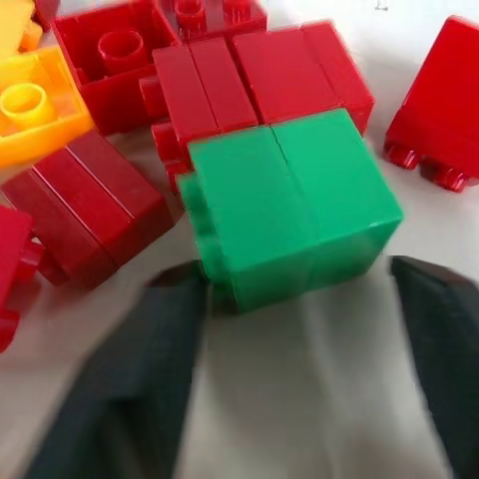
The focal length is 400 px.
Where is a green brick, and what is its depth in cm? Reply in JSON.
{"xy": [354, 209], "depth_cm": 8.3}
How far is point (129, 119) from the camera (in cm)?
12.0
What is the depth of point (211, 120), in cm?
9.3
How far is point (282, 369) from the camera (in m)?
0.094
